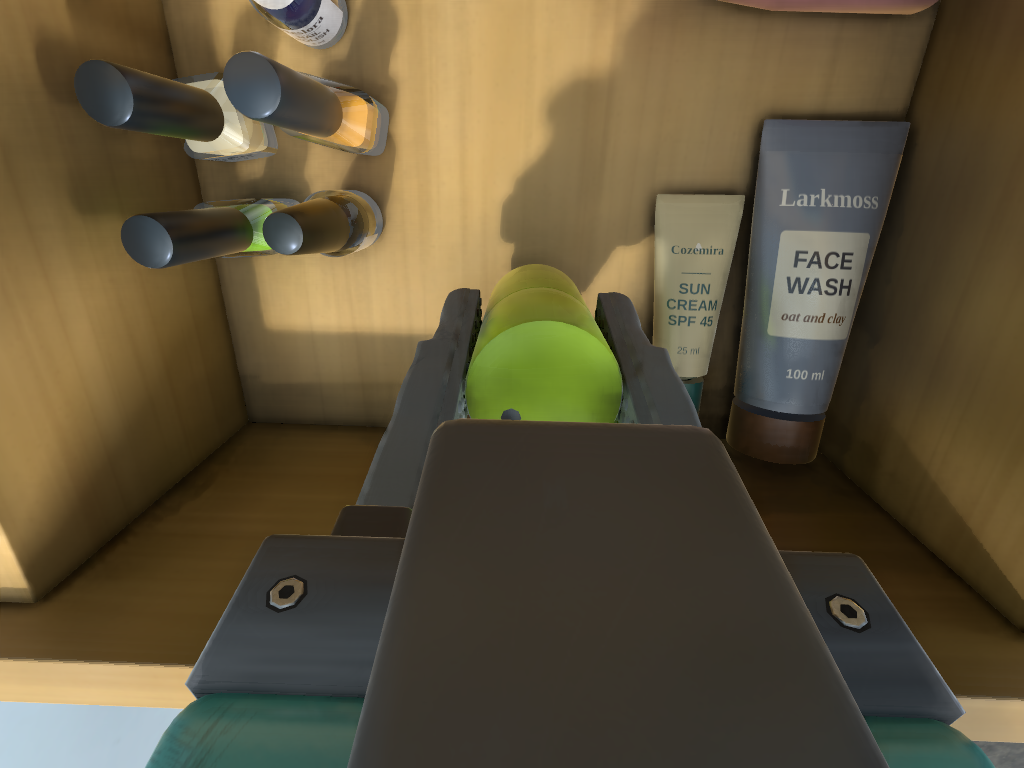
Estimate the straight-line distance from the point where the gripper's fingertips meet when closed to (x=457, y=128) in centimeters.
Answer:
9.5

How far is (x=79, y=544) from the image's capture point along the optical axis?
0.159 meters

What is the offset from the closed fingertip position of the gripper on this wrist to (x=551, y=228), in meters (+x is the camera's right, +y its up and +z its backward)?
(0.009, 0.045, -0.048)

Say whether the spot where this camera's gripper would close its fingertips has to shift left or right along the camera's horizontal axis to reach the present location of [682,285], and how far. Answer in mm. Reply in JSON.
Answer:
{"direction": "right", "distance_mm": 65}

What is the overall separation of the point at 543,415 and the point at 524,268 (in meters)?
0.081

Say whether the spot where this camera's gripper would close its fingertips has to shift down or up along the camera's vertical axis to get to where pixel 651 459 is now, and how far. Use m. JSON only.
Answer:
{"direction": "down", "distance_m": 0.032}

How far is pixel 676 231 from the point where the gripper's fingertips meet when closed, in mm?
84

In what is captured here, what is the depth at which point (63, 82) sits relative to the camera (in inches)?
5.82

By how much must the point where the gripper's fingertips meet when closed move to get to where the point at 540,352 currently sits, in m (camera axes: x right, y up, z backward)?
(-0.002, -0.018, 0.055)

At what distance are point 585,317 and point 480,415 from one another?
0.037 metres

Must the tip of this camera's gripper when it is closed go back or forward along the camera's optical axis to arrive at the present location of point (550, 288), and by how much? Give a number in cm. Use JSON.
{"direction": "back", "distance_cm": 2.4}

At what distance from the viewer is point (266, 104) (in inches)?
5.10

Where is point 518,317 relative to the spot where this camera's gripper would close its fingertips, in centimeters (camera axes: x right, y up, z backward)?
(-0.8, -0.9, 5.2)

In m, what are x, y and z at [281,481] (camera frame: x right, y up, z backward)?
(-0.101, -0.043, -0.207)

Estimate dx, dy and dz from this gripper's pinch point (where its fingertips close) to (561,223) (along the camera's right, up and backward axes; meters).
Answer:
(0.013, 0.047, -0.048)

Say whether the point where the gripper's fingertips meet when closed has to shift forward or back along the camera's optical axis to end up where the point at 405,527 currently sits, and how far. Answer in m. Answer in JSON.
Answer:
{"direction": "back", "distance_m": 0.091}

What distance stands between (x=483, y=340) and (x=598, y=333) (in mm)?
28

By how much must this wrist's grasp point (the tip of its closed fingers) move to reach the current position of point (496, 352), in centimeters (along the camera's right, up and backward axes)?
(-1.3, -1.8, 5.5)

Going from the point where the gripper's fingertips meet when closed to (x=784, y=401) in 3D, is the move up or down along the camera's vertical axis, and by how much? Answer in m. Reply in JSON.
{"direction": "down", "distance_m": 0.033}

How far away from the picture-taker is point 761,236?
200mm
